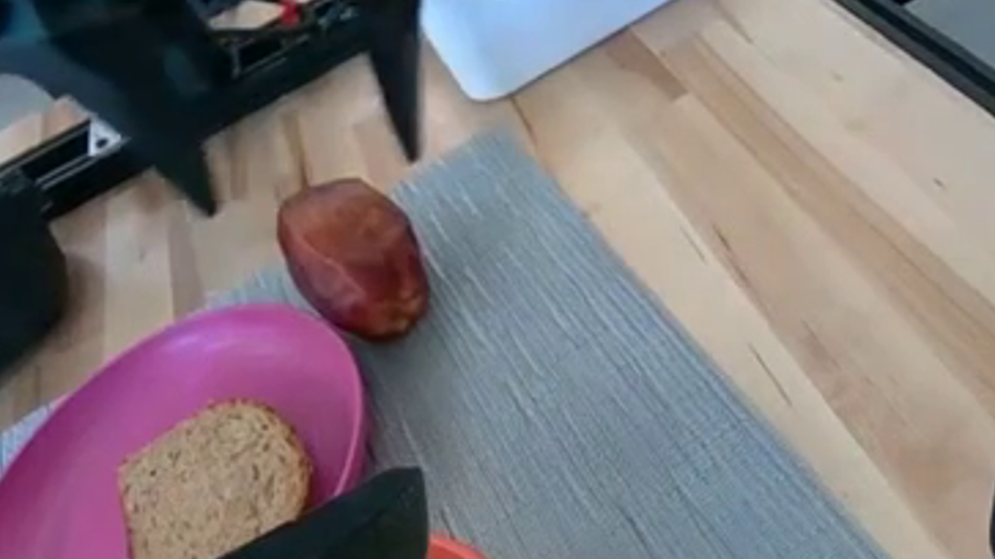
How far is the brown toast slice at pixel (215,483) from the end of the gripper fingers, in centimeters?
Approx. 32.6 centimeters
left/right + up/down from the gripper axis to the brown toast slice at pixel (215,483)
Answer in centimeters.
Left 18.8 centimeters, down 12.5 centimeters
